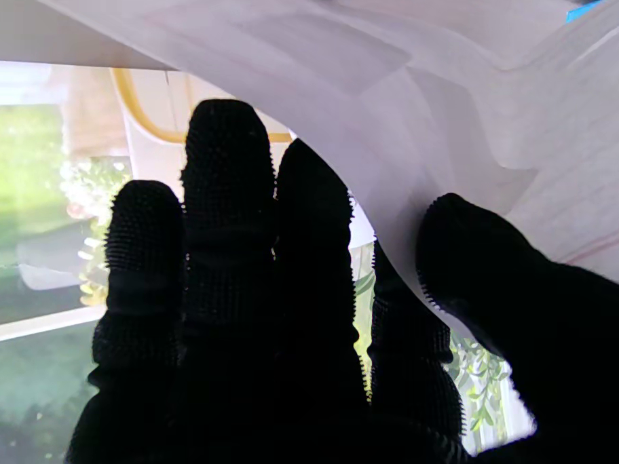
Question: please estimate depth for the point at <27, 415>
Use a full sentence.
Answer: Measured from the camera, the point at <27, 415> is 0.289 meters away.

Question: The point at <24, 75> to the point at <125, 304>, how far? Use a full sentence.
Answer: The point at <24, 75> and the point at <125, 304> sit about 0.325 meters from each other.

Question: Let me know the depth of the point at <35, 425>. Use a full sentence.
Answer: The point at <35, 425> lies at roughly 0.291 meters from the camera.

Question: In this picture, how far from the camera is the point at <228, 112>? Use a full sentence.
Answer: Relative to the camera, the point at <228, 112> sits at a depth of 0.079 meters.

Question: Depth reading at the point at <125, 304>? Use a full sentence.
Answer: Relative to the camera, the point at <125, 304> sits at a depth of 0.085 meters.

Question: Which one is less deep in the scene, the point at <83, 126> or the point at <240, 174>? Use a full sentence.
Answer: Between the point at <83, 126> and the point at <240, 174>, the one closer to the camera is the point at <240, 174>.

Question: I need to know if the point at <24, 75> is closer than 0.2 meters to the camera. Write 1 for yes and 0 for no.
Answer: 0

Question: What is the direct line distance between the point at <83, 126> and the point at <27, 415>? Use a full sentence.
Answer: The real-world distance between the point at <83, 126> and the point at <27, 415> is approximately 0.251 meters.

